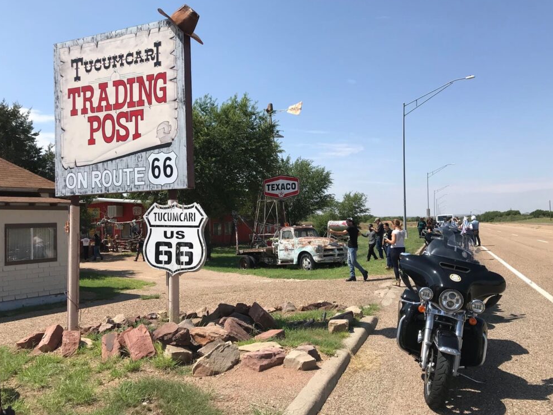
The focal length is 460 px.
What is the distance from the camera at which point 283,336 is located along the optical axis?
6.24 metres

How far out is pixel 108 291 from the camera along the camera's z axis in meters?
13.3

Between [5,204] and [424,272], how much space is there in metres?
10.5

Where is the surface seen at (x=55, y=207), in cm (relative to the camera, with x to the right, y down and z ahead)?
(-603, 0, 1243)

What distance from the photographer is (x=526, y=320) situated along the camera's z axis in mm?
7690

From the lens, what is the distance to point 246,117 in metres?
25.4

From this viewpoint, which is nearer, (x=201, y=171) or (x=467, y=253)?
(x=467, y=253)

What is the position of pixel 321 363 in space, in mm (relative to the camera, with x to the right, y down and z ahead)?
(520, 1809, 5282)

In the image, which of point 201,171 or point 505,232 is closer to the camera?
point 201,171

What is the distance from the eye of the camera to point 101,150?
708cm

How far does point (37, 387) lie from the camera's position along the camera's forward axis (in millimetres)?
4694

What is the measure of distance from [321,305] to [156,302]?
4.31 meters

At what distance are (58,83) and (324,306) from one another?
6144 mm

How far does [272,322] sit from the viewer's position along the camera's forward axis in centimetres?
700

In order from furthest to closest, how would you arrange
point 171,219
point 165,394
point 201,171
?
point 201,171
point 171,219
point 165,394

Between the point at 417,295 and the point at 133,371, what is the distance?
3225mm

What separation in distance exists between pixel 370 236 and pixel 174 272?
520 inches

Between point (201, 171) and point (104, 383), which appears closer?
point (104, 383)

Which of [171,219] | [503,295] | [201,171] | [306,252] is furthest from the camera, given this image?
[201,171]

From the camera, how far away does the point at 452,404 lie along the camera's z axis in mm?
4341

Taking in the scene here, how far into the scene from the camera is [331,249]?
17.8 metres

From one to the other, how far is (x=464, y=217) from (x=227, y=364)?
21857 mm

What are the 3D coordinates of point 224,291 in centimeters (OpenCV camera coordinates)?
(-141, 228, 1233)
